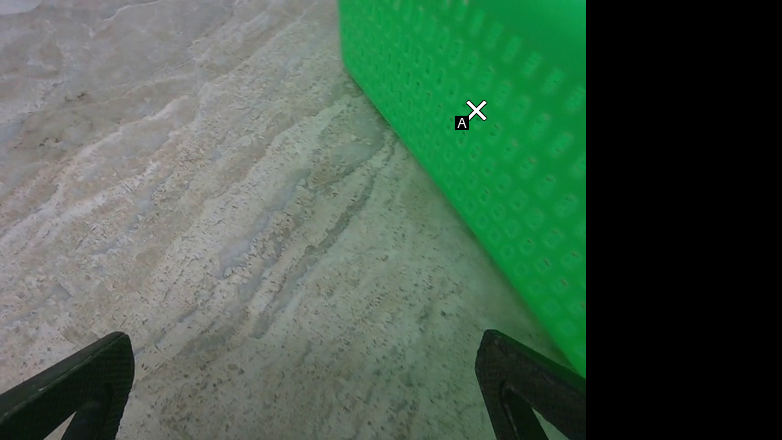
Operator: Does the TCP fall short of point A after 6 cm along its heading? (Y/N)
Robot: N
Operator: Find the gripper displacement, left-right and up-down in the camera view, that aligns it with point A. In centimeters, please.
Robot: right by 5.4 / up by 5.5
